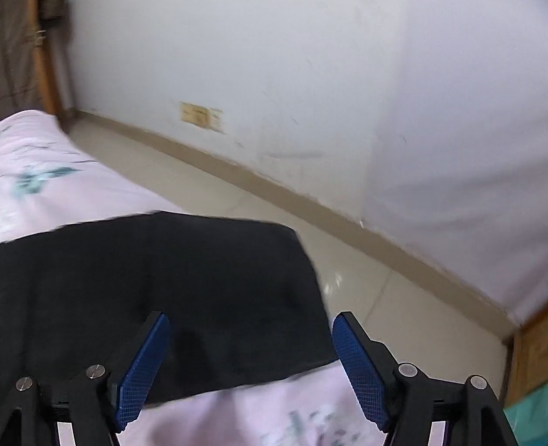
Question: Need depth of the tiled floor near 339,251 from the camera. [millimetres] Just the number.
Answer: 863

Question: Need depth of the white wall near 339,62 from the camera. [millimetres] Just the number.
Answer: 608

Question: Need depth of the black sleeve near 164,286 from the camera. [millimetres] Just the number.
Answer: 142

